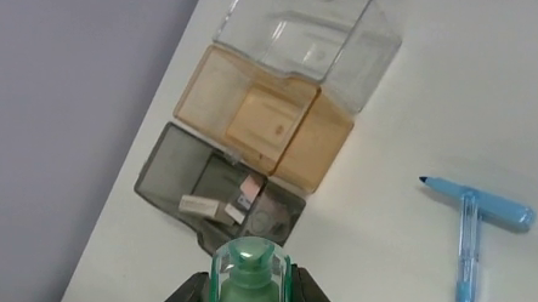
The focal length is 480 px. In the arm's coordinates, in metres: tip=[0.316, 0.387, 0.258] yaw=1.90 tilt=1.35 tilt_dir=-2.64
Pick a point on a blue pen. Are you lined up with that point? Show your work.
Blue pen: at (496, 206)
Going straight down, the gripper lands at: (250, 281)
Offset right in the image: about 0.038 m
Offset up in the image: about 0.089 m
Image right, in the arm's axes = (cos(yaw), sin(yaw)) = (cos(1.90), sin(1.90)) = (-0.323, 0.946)
Image up, in the arm's axes = (-sin(yaw), cos(yaw)) = (-0.946, -0.323)
Move = offset right * image right + offset up * image up = 0.038 * (-0.323, 0.946) + 0.089 * (-0.946, -0.323) = (-0.096, 0.007) m
Goal = tip + move = (0.316, 0.387) + (-0.096, 0.007) = (0.220, 0.394) m
Distance to move = sqrt((-0.096)^2 + 0.007^2) = 0.096 m
Lined up (within 0.02 m)? 0.096 >= 0.02, so no
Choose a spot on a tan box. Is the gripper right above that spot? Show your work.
Tan box: at (260, 119)
Going straight down, the gripper lands at: (250, 281)
Offset right in the image: about -0.162 m (measured in the arm's xy plane; from this camera angle, the point appears right of the landing spot)
Offset up in the image: about 0.251 m
Image right, in the arm's axes = (cos(yaw), sin(yaw)) = (cos(1.90), sin(1.90)) = (-0.323, 0.946)
Image up, in the arm's axes = (-sin(yaw), cos(yaw)) = (-0.946, -0.323)
Move = offset right * image right + offset up * image up = -0.162 * (-0.323, 0.946) + 0.251 * (-0.946, -0.323) = (-0.185, -0.234) m
Goal = tip + move = (0.316, 0.387) + (-0.185, -0.234) = (0.131, 0.153) m
Distance to move = sqrt((-0.185)^2 + (-0.234)^2) = 0.298 m
Lined up (within 0.02 m)? 0.298 >= 0.02, so no
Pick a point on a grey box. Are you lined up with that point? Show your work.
Grey box: at (221, 186)
Going straight down, the gripper lands at: (250, 281)
Offset right in the image: about -0.217 m
Offset up in the image: about 0.195 m
Image right, in the arm's axes = (cos(yaw), sin(yaw)) = (cos(1.90), sin(1.90)) = (-0.323, 0.946)
Image up, in the arm's axes = (-sin(yaw), cos(yaw)) = (-0.946, -0.323)
Move = offset right * image right + offset up * image up = -0.217 * (-0.323, 0.946) + 0.195 * (-0.946, -0.323) = (-0.114, -0.268) m
Goal = tip + move = (0.316, 0.387) + (-0.114, -0.268) = (0.202, 0.119) m
Distance to move = sqrt((-0.114)^2 + (-0.268)^2) = 0.291 m
Lined up (within 0.02 m)? 0.291 >= 0.02, so no
